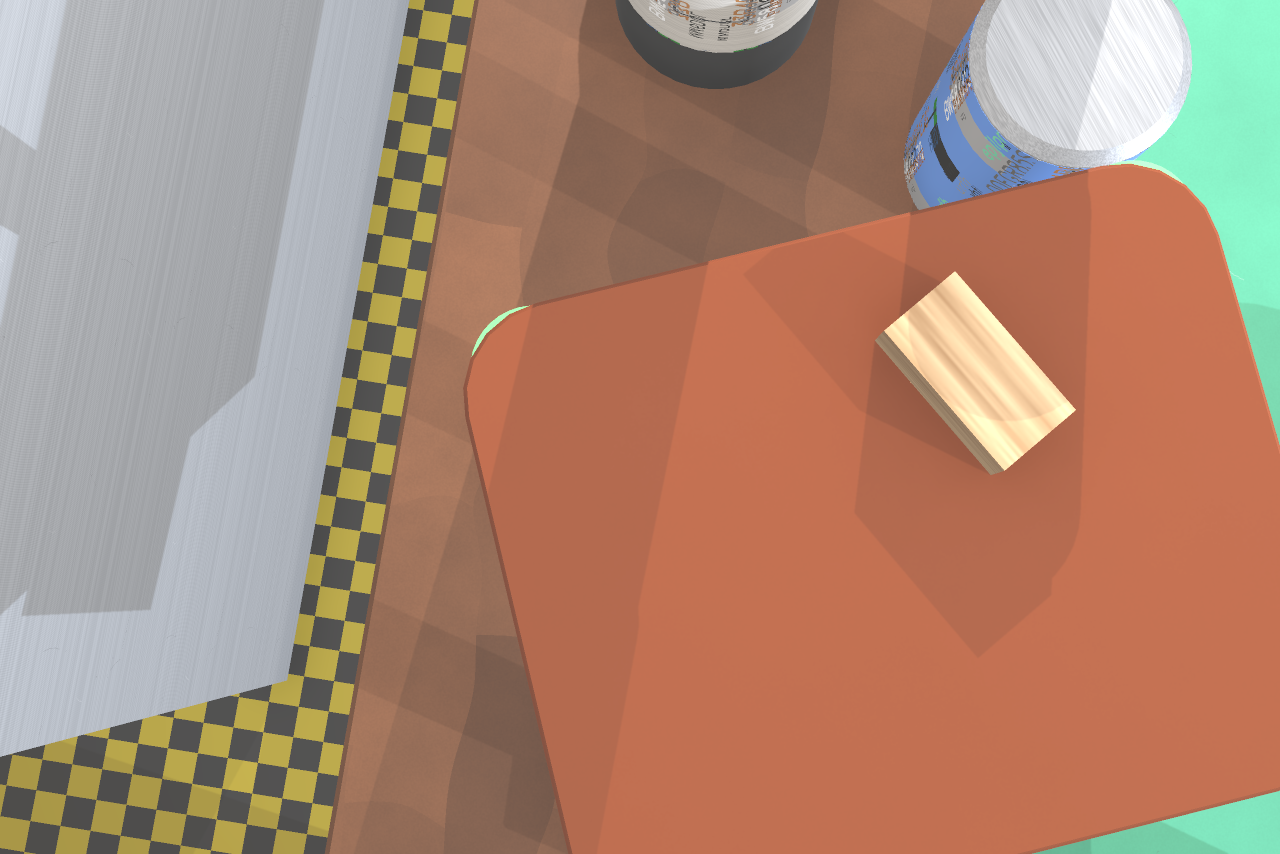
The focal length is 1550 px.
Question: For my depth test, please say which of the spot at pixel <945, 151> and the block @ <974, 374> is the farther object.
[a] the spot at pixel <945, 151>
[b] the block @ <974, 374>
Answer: a

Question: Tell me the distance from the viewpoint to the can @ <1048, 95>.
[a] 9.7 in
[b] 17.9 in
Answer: b

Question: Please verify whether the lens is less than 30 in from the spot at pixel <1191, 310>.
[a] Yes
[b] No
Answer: a

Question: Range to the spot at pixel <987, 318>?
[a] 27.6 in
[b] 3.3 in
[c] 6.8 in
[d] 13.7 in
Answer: d

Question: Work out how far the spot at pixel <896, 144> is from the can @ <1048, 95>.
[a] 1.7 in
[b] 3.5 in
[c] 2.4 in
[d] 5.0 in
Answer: d

